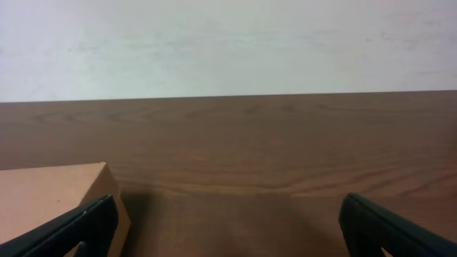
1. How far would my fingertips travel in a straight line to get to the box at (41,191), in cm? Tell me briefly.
approx 19.6 centimeters
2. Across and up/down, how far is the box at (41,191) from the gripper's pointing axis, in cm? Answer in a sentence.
It's 16.4 centimeters to the left and 6.5 centimeters down in the gripper's frame.
